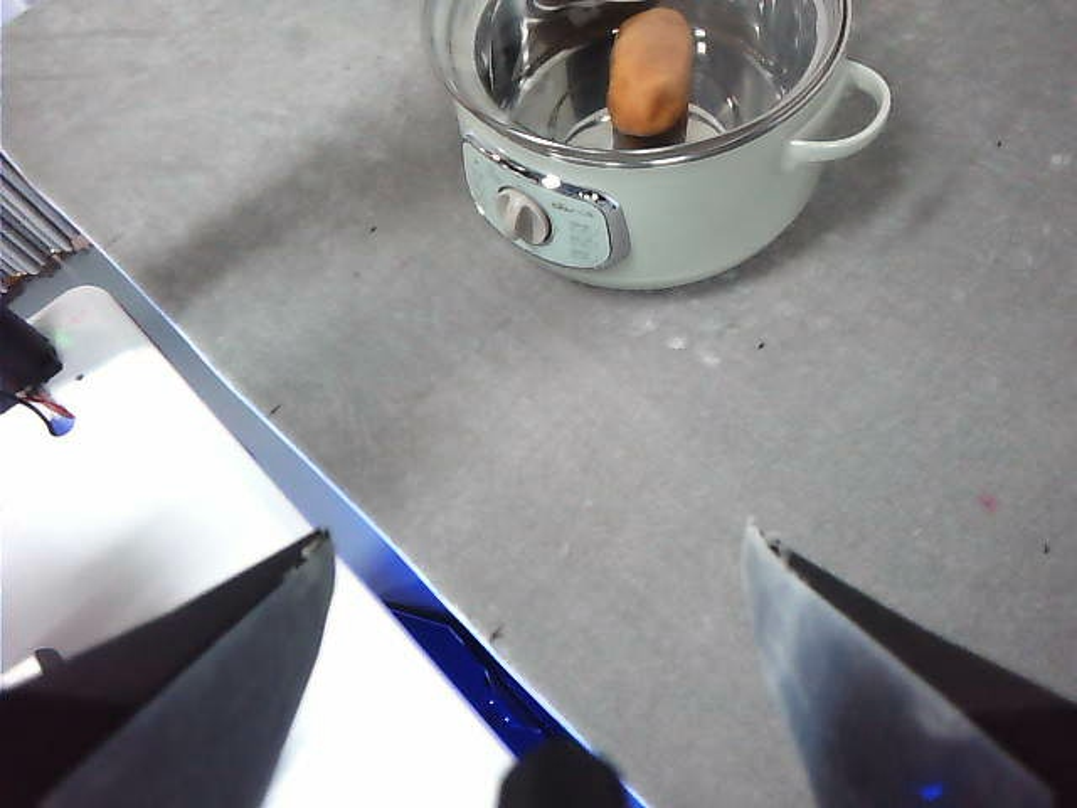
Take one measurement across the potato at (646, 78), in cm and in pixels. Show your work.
Physical size ≈ 5.1 cm
Endpoints: (609, 75), (690, 82)
Size in pixels = √((690 − 609)² + (82 − 75)²) = 81 px
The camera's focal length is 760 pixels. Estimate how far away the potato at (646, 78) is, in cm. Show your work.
Distance = focal length × physical size / size in pixels = 760 × 5.1 / 81 = 47.9 cm
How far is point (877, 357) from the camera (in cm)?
48.0
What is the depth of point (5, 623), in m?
0.477
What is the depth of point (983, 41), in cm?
57.9
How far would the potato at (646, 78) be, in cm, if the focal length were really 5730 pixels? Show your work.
Distance = focal length × physical size / size in pixels = 5730 × 5.1 / 81 = 360.8 cm
